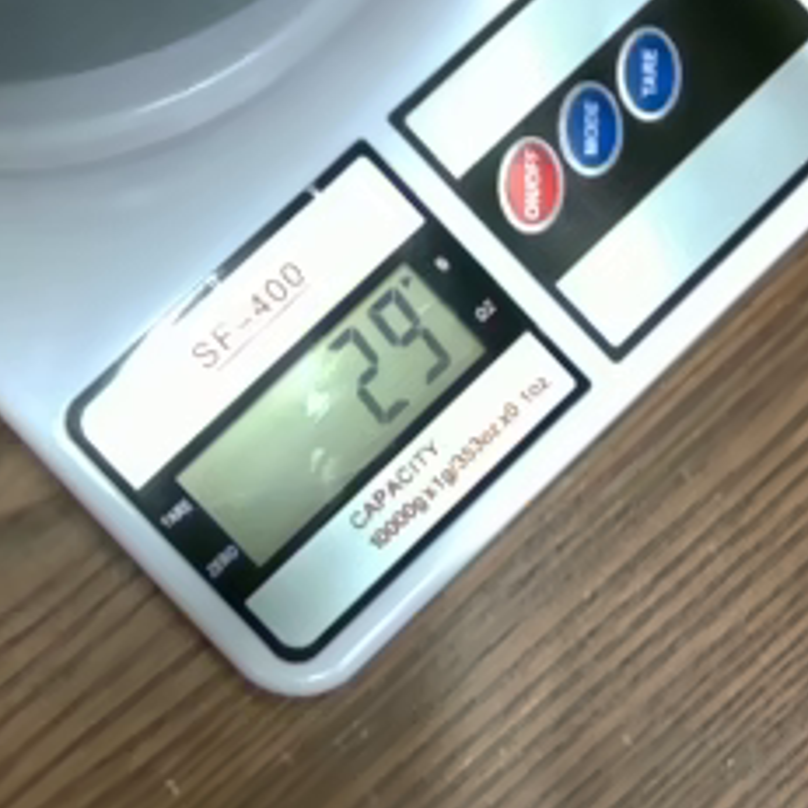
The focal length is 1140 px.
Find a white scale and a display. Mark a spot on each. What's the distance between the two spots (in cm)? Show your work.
White scale: pixel (313, 260), depth ≈ 18.4 cm
Display: pixel (383, 369), depth ≈ 18.4 cm
Difference in the image plane ≈ 2.1 cm
Depth difference = 18.4 - 18.4 = 0.0 cm
Straight-line distance = sqrt(difference in the image plane^2 + depth difference^2) = sqrt(2.1^2 + 0.0^2) = 2.1 cm
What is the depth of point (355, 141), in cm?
18.5
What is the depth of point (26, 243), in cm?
18.2
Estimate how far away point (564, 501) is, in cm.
19.9
